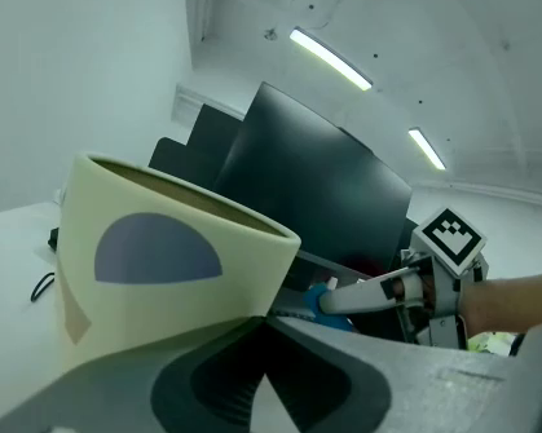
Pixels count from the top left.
Distance of the spot at pixel [197, 237] from the lens in cm? Leave out the unit. 7.0
how far past the container seen at [154, 277] is the spot at pixel [402, 332], depth-wise
[cm] Leave out the unit. 10.6
Not the pixel distance, the real one: how far is the spot at pixel [197, 237] from the container seen at [154, 277] in cm? Leave out the unit. 2.4
Compute the depth of the spot at pixel [144, 222] in camera coordinates. [cm] Leave out the unit. 6.3
